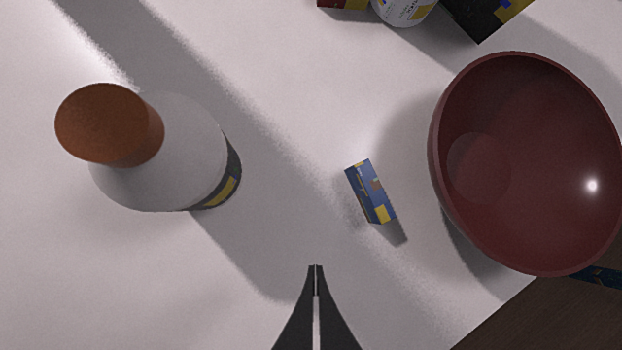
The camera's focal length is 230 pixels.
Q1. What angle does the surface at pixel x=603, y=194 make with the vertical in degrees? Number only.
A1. 28

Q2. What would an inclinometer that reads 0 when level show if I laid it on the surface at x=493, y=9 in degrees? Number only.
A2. 90

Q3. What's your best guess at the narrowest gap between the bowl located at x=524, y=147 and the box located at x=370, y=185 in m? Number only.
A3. 0.037

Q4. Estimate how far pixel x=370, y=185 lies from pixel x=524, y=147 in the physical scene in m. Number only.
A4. 0.196

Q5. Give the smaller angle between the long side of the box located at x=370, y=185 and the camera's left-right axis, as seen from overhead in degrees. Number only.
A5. 65

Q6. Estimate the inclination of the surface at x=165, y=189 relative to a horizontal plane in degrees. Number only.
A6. 53

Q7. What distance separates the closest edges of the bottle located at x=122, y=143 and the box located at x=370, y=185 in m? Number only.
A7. 0.098

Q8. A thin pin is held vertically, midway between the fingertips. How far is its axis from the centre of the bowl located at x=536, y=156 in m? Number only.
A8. 0.216

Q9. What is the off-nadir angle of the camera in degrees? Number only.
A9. 12

